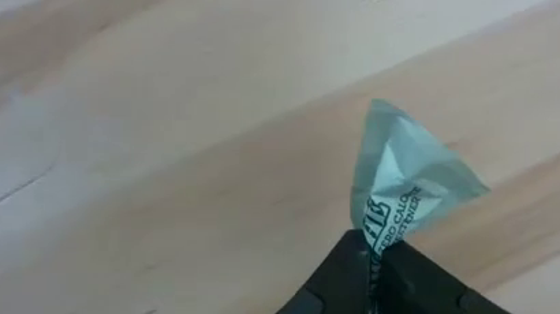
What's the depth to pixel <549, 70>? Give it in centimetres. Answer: around 11.9 centimetres
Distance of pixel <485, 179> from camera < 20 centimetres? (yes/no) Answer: yes
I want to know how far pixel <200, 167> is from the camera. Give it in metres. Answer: around 0.119 metres
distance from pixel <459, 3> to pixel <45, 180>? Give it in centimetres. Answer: around 11.6 centimetres
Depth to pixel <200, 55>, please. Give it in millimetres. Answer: around 113 millimetres
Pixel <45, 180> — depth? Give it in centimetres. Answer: around 11.8 centimetres
